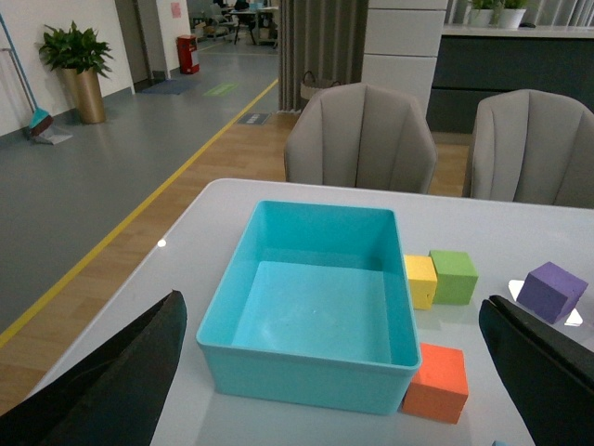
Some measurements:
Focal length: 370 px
How much farther away does pixel (75, 309) sit than pixel (574, 265)? No need to be exact. Reply in plain English. Answer: Subtracting the depth of pixel (574, 265) from that of pixel (75, 309) gives 35 inches.
How much farther away does pixel (222, 217) sit than pixel (380, 370)? No need to be exact. Reply in plain English. Answer: Subtracting the depth of pixel (380, 370) from that of pixel (222, 217) gives 17 inches.
How much farther away does pixel (355, 278) sit than the turquoise bin located at (306, 389)? No need to be exact. Reply in plain English. Answer: Subtracting the depth of the turquoise bin located at (306, 389) from that of pixel (355, 278) gives 8 inches.
How much distance separates the camera from pixel (369, 303)? No need to be exact. Reply in plain English. Answer: From the viewpoint of this photo, pixel (369, 303) is 23 inches away.
What depth does the camera see pixel (233, 294) at? No need to be exact. Reply in plain English. Answer: From the look of it, pixel (233, 294) is 20 inches from the camera.
